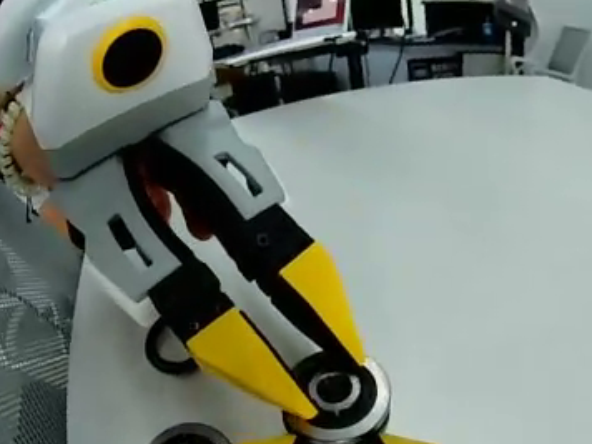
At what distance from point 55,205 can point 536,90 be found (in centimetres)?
85.8

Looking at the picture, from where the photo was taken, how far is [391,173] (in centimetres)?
30.7

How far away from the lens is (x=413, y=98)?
1.820 ft

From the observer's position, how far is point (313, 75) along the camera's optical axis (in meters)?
2.332

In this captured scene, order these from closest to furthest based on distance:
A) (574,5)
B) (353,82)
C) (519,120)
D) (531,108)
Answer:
(519,120)
(531,108)
(353,82)
(574,5)

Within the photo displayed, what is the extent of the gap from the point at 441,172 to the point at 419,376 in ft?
0.699

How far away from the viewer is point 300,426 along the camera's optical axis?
111 mm

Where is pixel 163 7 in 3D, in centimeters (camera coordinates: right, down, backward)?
(-4.7, -7.5, -9.9)

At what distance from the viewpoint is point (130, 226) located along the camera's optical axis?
0.120m

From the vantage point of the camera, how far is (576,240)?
18.8 cm

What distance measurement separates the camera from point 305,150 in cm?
39.2

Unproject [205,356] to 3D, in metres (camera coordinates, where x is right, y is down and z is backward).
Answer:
(-0.030, 0.042, -0.103)

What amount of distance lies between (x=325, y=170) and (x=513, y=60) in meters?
2.327

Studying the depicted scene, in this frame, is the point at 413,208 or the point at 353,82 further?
the point at 353,82

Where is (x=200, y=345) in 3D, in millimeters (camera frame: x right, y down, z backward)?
(-31, 38, -104)

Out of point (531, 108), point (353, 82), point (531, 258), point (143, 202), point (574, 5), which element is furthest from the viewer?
point (574, 5)

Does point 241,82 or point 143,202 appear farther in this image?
point 241,82

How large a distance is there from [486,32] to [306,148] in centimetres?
239.1

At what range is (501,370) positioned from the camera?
0.126m

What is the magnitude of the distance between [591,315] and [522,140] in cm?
28.8

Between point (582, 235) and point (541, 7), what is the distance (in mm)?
2386

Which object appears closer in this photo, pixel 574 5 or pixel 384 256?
pixel 384 256

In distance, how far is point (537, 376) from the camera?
0.117 meters
